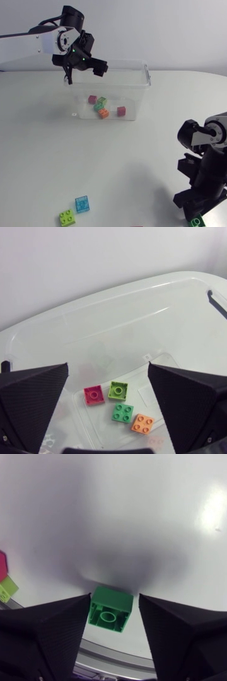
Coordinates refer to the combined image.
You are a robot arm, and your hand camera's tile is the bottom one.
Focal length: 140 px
How much farther point <97, 547> is than point <22, 632> from the camera: 61 millimeters.
The distance from the camera to point <40, 586> is 145 millimeters.
Measured from the camera, point <31, 524> is 108 millimeters away.
The distance from point <97, 547> to point <40, 586> is 87 millimeters.
Measured from the camera, point <156, 478> is 73 millimeters away.
The camera depth at point <177, 579> is 107 millimeters.
Point <24, 473> appears at a camera distance of 84 millimeters.
